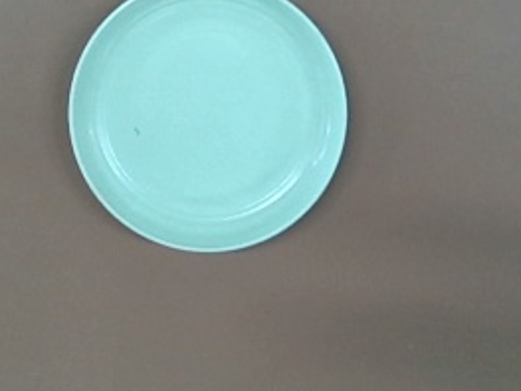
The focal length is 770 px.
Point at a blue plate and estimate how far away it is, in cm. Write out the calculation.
Pixel: (208, 102)
Opposite edges: (70, 114), (345, 114)
Apparent size = 345 - 70 = 275 px
Real size ~ 19.8 cm
Distance = focal length * real size / apparent size = 770 * 19.8 / 275 = 55.4 cm
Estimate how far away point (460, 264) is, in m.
0.595
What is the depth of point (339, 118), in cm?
55.1
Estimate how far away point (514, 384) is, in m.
0.614
